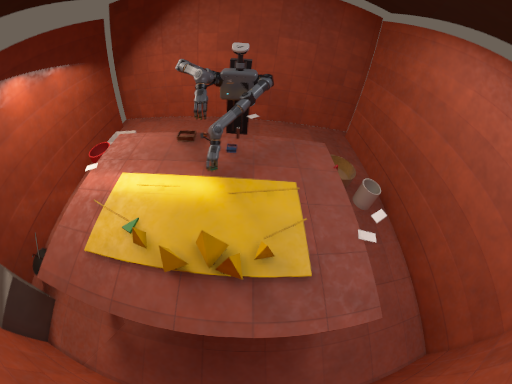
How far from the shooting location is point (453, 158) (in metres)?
1.09

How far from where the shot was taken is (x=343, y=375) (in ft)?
3.00

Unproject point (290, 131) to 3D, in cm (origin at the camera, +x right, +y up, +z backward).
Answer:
(57.9, 101.5, -311.9)

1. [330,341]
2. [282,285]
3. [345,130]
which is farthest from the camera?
[345,130]

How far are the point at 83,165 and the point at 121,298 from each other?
2.49m

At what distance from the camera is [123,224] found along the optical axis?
80.5 centimetres

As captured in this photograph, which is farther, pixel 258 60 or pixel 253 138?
pixel 258 60

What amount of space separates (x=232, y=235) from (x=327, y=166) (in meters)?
0.84

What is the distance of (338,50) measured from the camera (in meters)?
2.29

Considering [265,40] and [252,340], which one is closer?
[252,340]

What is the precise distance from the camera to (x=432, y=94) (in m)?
1.23

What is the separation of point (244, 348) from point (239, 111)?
164.4 cm

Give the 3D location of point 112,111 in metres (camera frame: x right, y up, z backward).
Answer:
(-2.429, 1.363, -2.464)

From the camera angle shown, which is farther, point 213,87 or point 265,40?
point 213,87

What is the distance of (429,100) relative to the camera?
4.234ft

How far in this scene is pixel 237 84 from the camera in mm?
1315

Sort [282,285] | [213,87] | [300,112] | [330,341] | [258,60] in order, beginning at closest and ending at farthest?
[282,285] → [330,341] → [258,60] → [213,87] → [300,112]

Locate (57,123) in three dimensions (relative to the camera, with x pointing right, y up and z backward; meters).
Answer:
(-2.377, 0.820, -1.342)

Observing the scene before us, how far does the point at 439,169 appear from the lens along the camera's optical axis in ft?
4.17

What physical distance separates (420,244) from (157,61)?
4341 mm

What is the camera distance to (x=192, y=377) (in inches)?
34.35

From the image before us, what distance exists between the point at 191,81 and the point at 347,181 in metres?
2.80

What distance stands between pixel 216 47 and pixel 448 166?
3.28m
